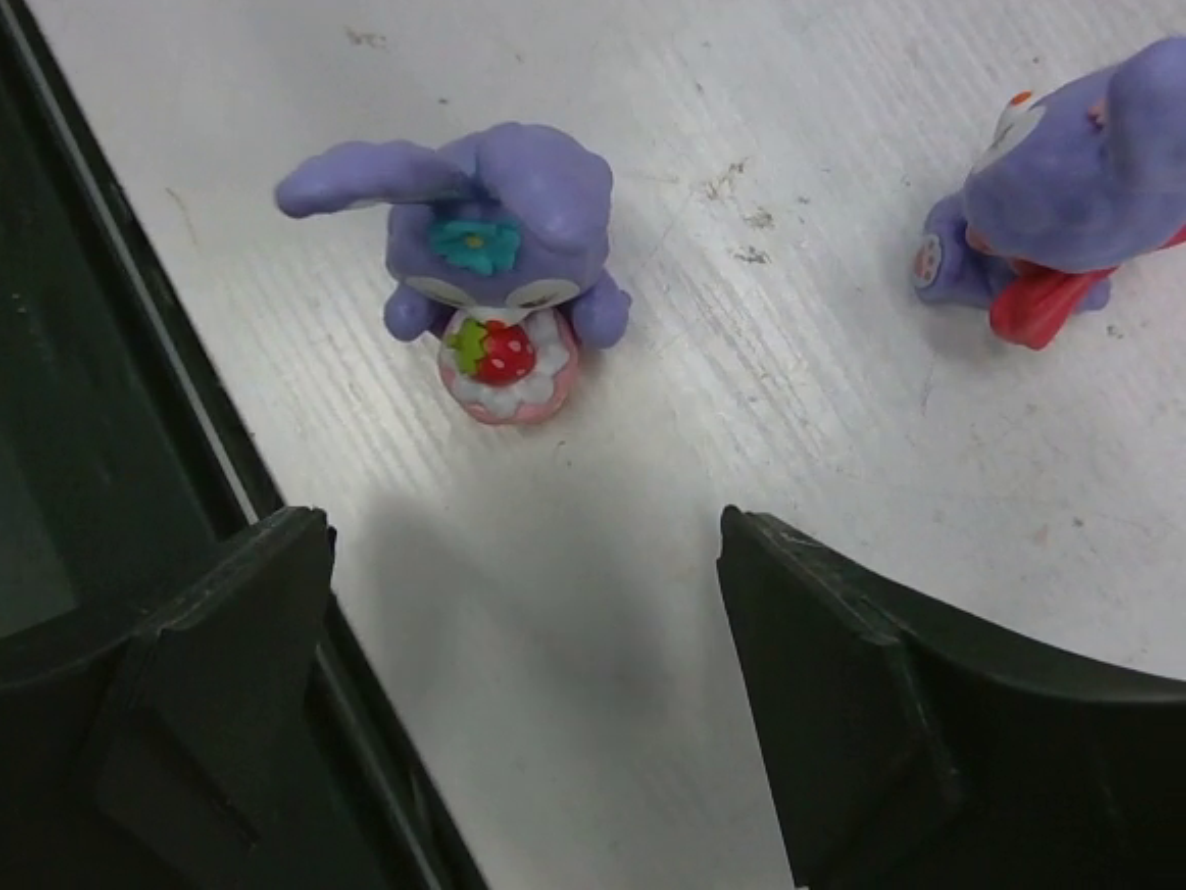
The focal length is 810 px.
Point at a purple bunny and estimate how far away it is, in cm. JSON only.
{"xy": [1074, 190], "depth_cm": 11.3}
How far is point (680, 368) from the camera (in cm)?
16.8
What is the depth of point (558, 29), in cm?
17.5
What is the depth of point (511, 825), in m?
0.167
